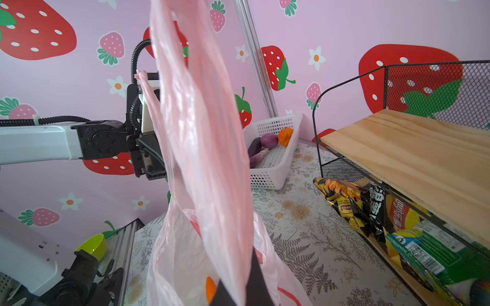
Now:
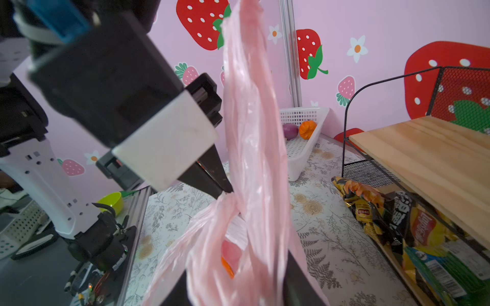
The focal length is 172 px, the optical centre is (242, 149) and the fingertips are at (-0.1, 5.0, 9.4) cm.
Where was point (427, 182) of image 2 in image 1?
[390, 169]
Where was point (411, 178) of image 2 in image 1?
[376, 168]
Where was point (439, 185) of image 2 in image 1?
[399, 171]
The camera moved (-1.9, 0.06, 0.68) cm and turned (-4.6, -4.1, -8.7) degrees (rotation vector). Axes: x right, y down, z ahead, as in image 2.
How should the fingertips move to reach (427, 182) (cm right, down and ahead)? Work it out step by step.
Same point in image 1: (390, 169)
Lens distortion: small
With the camera's turn undone = (390, 169) rotated by (4.6, 4.1, 8.7) degrees = (407, 180)
Shift in x = 407 - 427 = -20 px
Pixels from centre = 407 - 242 = 165 px
Depth = (focal length * move right - pixels from centre * move ahead) / shift = (172 * (-1.9) - 165 * 0.68) / (-20) = (-326.8 - 112.2) / (-20) = -439 / (-20) = 21.9 cm
Right of the camera: about 23.8 cm
Down from the camera: about 4.0 cm
From the fingertips = (right, down, depth) - fingertips = (23.8, 4.0, 21.9) - (-0.1, 5.0, 9.4) = (23.9, -1.0, 12.5) cm
Between the fingers? no
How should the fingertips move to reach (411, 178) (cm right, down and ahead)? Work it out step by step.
Same point in image 1: (376, 168)
Lens distortion: small
With the camera's turn undone = (376, 168) rotated by (4.6, 4.1, 8.7) degrees = (392, 177)
Shift in x = 392 - 411 = -19 px
Pixels from centre = 392 - 242 = 150 px
Depth = (focal length * move right - pixels from centre * move ahead) / shift = (172 * (-1.9) - 150 * 0.68) / (-19) = (-326.8 - 102) / (-19) = -428.8 / (-19) = 22.6 cm
Right of the camera = (x - centre x) * depth / focal length = (411 - 242) * 22.6 / 172 = 22.2 cm
Down from the camera = (y - centre y) * depth / focal length = (178 - 149) * 22.6 / 172 = 3.8 cm
From the fingertips = (right, down, depth) - fingertips = (22.2, 3.8, 22.6) - (-0.1, 5.0, 9.4) = (22.3, -1.2, 13.2) cm
Between the fingers? no
